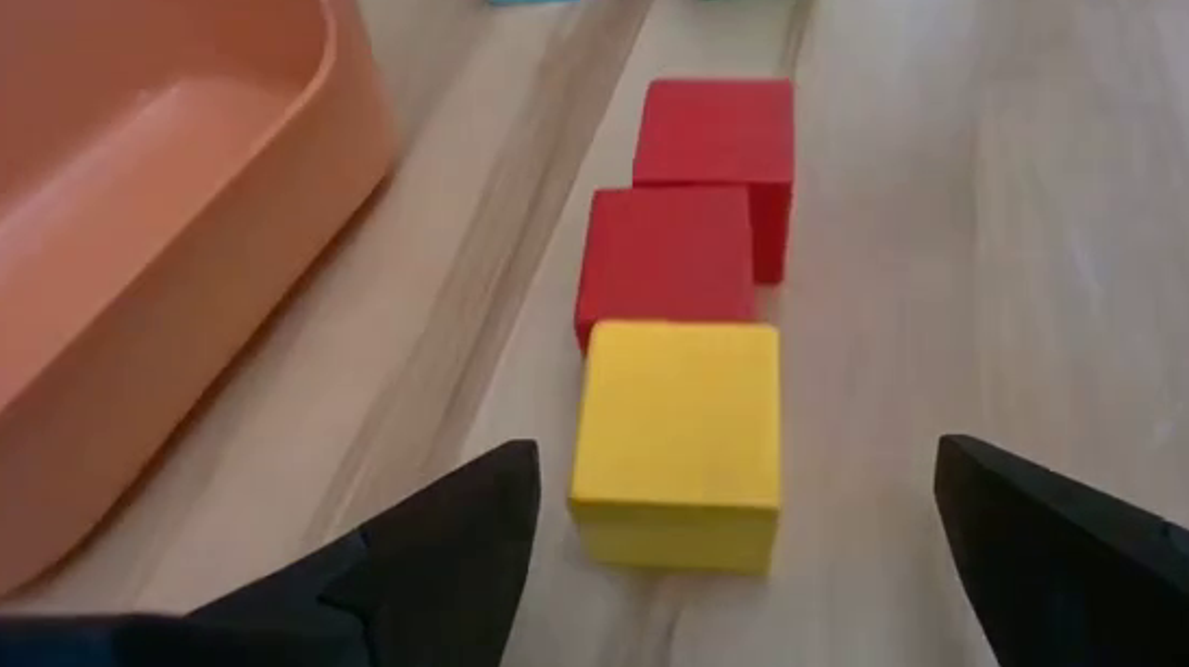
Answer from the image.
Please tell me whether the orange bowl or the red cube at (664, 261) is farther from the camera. orange bowl
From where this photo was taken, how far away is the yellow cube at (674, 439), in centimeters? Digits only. 10.0
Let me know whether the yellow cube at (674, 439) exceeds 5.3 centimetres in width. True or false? false
